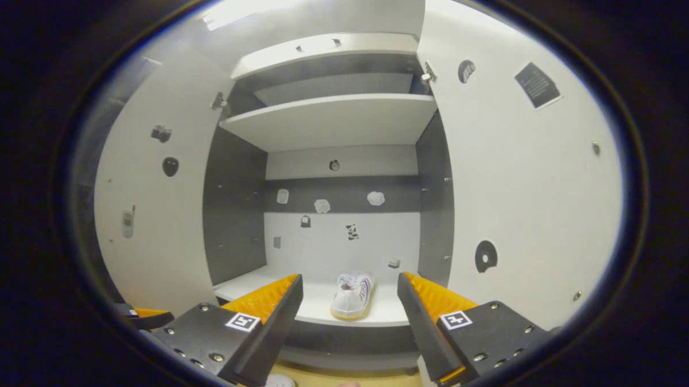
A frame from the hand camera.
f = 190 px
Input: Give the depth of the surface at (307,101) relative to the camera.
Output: 13.1 in
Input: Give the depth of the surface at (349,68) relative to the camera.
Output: 14.7 in
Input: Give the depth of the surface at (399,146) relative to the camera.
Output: 21.4 in
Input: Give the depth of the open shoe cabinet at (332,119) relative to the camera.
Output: 15.7 in
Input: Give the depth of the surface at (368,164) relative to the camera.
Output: 21.8 in
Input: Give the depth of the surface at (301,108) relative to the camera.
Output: 13.5 in
